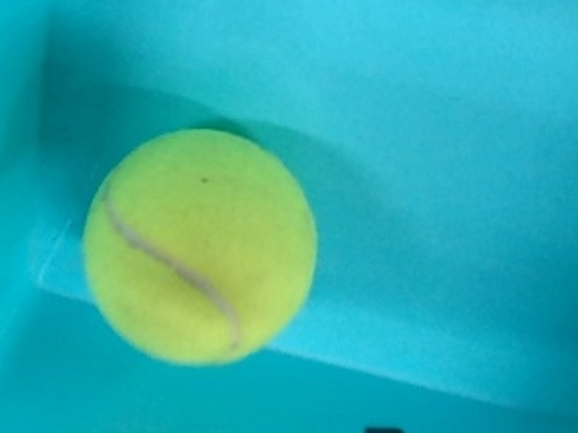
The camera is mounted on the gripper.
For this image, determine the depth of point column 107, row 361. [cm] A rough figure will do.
26 centimeters.
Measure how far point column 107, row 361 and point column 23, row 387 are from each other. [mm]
29 millimeters.
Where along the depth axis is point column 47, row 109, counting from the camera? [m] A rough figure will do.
0.22 meters.
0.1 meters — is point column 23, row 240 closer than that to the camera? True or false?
False.
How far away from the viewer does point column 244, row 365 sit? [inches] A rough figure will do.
11 inches.
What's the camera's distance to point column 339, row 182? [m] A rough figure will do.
0.23 meters.
